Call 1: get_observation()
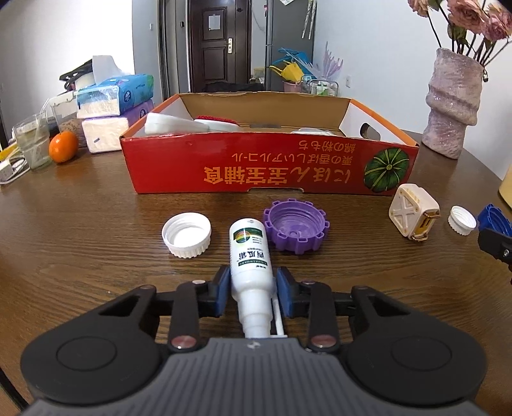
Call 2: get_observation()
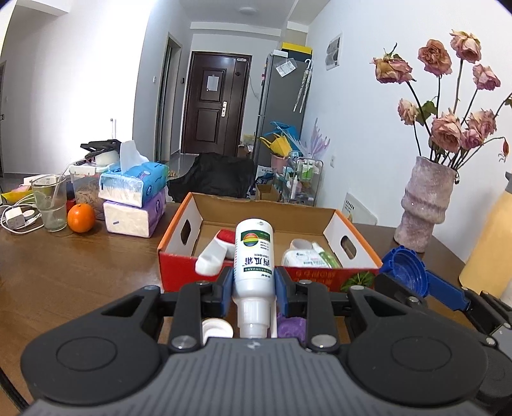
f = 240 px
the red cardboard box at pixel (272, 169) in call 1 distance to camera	23.5 cm
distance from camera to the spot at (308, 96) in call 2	268.0 cm
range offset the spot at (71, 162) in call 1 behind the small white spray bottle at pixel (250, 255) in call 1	19.0 cm
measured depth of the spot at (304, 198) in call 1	25.0 cm
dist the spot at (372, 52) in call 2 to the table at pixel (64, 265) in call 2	180.8 cm
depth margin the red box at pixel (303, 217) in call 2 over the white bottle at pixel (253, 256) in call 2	37.6 cm
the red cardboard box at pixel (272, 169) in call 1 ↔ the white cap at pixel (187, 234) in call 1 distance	10.5 cm
